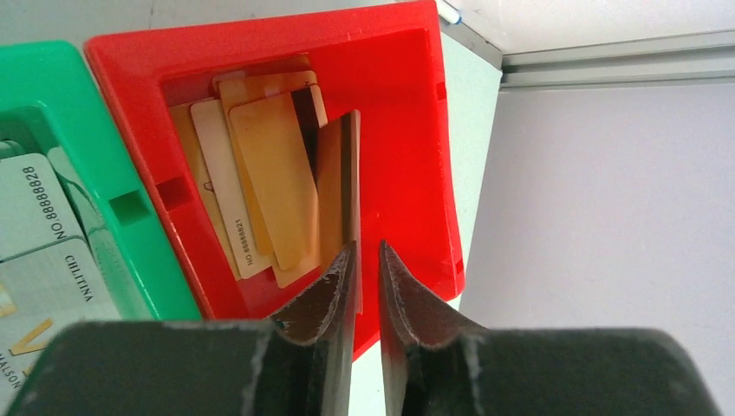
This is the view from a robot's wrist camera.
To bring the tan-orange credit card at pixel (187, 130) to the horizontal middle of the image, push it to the right.
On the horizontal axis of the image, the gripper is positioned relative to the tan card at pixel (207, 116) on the right.
